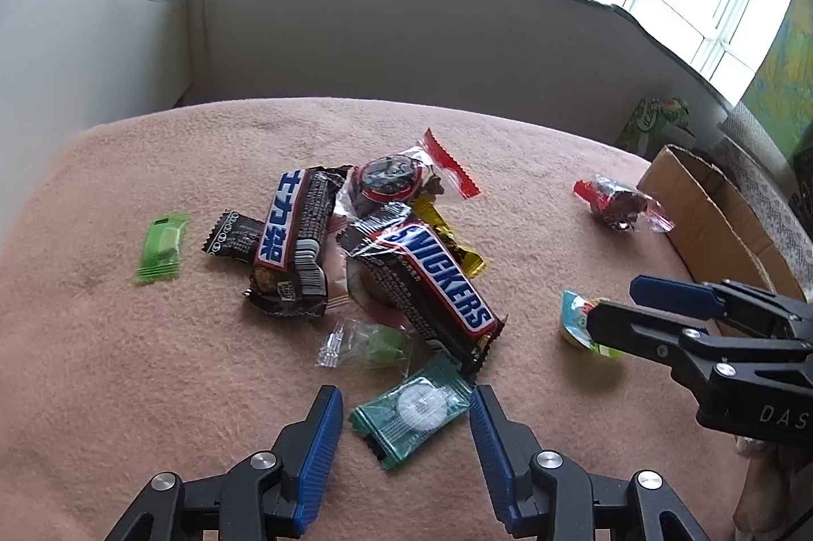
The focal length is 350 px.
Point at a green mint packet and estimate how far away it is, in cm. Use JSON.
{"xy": [395, 422], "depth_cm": 12.0}
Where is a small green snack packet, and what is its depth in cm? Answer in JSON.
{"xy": [159, 263], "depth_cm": 13.9}
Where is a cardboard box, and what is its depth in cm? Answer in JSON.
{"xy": [697, 197], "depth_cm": 20.5}
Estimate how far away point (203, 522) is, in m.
0.061
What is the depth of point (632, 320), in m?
0.118
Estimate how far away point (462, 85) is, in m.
0.642
